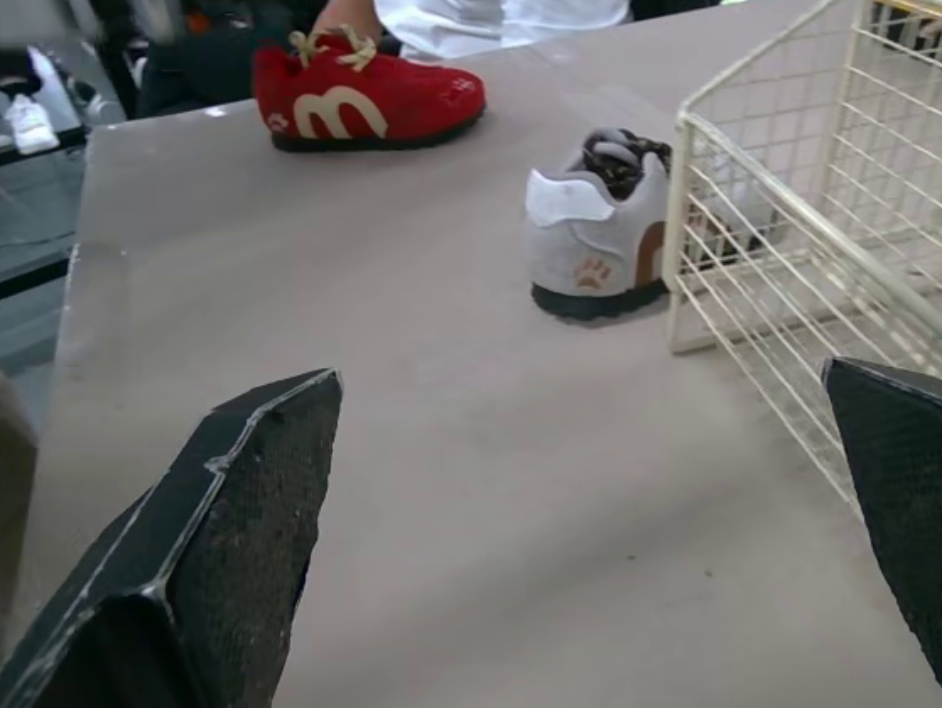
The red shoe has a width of 7.8 cm.
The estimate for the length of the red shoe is 16.1 cm.
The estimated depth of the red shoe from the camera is 44.6 cm.
